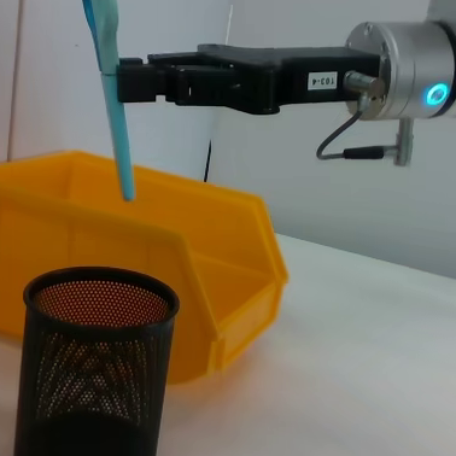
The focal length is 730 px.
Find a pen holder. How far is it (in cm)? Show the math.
Position in the image: (95, 383)
Endpoints: (19, 377), (166, 387)
Apparent span = √((166 - 19)² + (387 - 377)²) = 147 px
Physical span ≈ 7.7 cm
Distance = focal length · physical span / apparent span = 730 · 7.7 / 147 = 38.2 cm
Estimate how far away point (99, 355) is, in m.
0.366
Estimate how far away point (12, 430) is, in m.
0.444
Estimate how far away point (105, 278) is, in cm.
43.3
